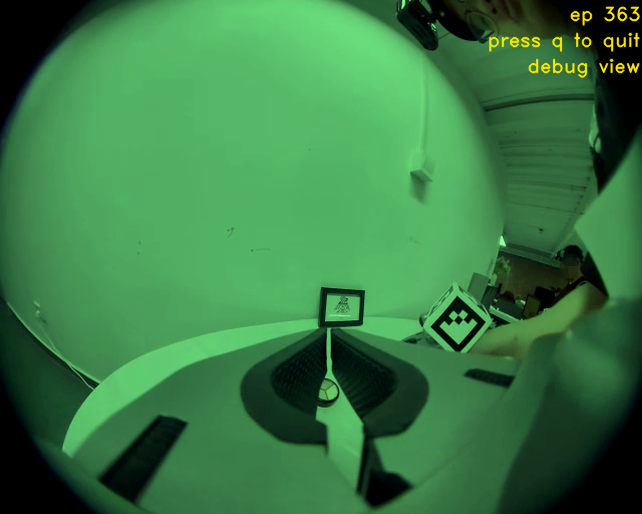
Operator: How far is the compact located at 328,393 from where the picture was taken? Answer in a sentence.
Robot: The distance from the camera to the compact located at 328,393 is 20.6 cm.
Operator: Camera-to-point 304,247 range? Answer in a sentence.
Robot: In this image, the depth of point 304,247 is roughly 38.7 cm.
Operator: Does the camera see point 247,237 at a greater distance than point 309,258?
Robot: Nope.
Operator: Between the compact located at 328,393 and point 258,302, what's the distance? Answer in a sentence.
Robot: distance from the compact located at 328,393 to point 258,302 is roughly 26.8 cm
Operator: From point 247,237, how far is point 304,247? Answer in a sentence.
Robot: The Euclidean distance from point 247,237 to point 304,247 measures 14.2 cm.
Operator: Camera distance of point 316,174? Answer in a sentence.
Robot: The z-distance from the camera to point 316,174 is 35.2 cm.
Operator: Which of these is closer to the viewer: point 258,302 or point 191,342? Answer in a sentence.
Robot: Of point 258,302 and point 191,342, the one in front from the camera's view is point 191,342.
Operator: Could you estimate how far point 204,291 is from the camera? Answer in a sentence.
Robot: The scene depth at point 204,291 is 31.6 cm.
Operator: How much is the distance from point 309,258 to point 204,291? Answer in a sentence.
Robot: The distance from point 309,258 to point 204,291 is 28.4 cm.
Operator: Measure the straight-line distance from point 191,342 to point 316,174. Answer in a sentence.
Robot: The distance from point 191,342 to point 316,174 is 46.8 cm.
